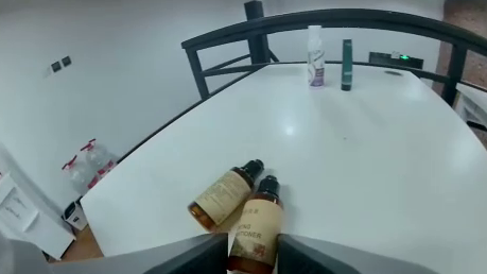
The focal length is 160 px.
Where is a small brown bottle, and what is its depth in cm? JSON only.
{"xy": [251, 259], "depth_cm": 9.3}
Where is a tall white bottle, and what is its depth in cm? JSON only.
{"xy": [315, 48], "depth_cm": 29.5}
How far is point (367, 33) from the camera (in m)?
3.47
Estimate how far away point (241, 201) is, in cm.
13.4
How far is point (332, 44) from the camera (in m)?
4.14
